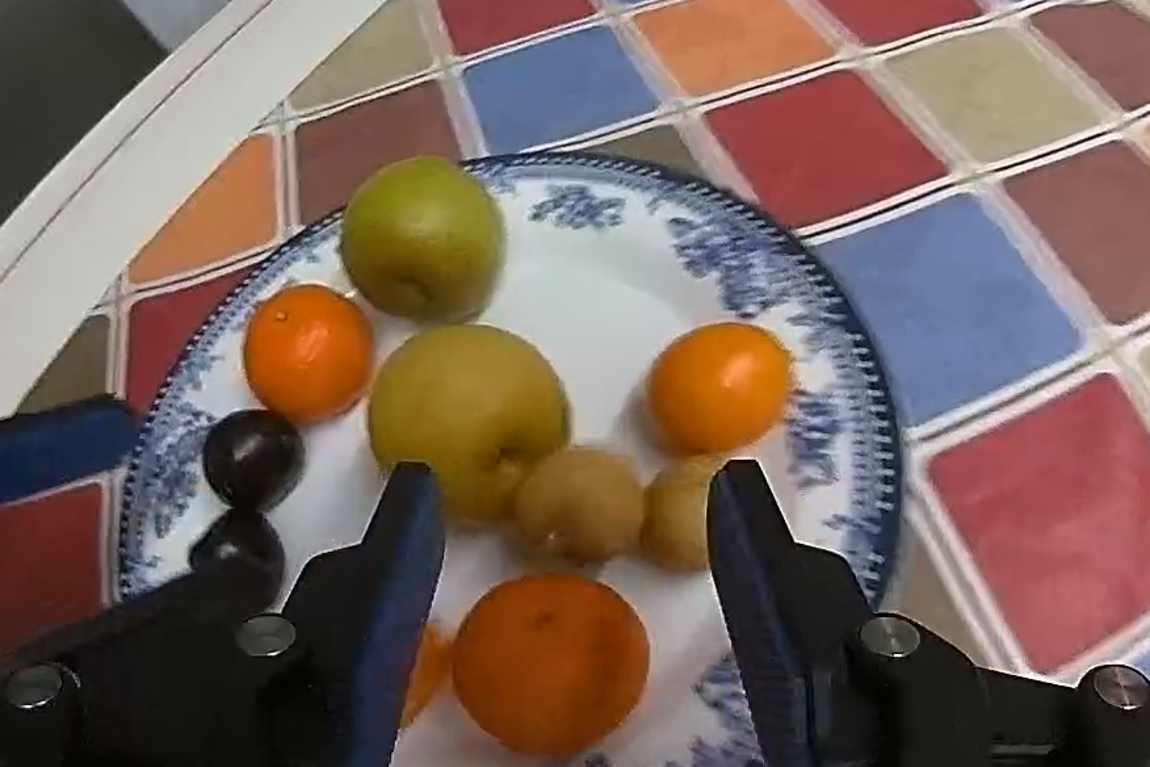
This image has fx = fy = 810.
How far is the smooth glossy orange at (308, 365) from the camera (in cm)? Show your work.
Actual span: about 3.8 cm
Edges: (308, 284), (308, 422)
Span in the image = 422 - 284 = 138 px
Depth = focal length * actual span / span in the image = 810 * 3.8 / 138 = 22.3 cm
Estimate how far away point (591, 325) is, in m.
0.230
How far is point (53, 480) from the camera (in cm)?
14.5
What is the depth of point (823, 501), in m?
0.177
